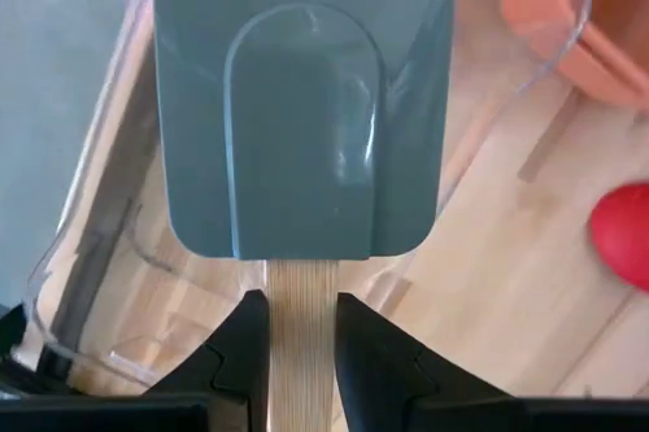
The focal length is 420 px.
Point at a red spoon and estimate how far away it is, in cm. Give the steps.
Pixel: (632, 214)
Edges: (632, 184), (632, 283)
Size in pixels = 283 - 184 = 99 px
Actual size ≈ 6.4 cm
Depth = focal length * actual size / size in pixels = 420 * 6.4 / 99 = 27.2 cm
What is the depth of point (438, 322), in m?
0.31
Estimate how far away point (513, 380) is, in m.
0.32
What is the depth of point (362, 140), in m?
0.09
